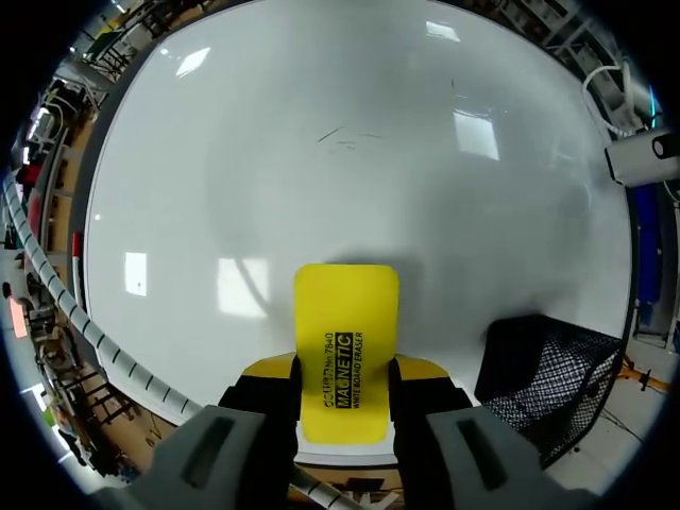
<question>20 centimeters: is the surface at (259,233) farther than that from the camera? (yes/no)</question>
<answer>No.</answer>
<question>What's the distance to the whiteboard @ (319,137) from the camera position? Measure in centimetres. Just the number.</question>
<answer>13.8</answer>
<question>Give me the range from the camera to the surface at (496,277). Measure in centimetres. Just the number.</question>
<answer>13.8</answer>
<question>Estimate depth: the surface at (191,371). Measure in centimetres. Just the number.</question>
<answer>14.2</answer>
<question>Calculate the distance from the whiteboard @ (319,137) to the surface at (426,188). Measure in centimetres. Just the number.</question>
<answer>8.1</answer>
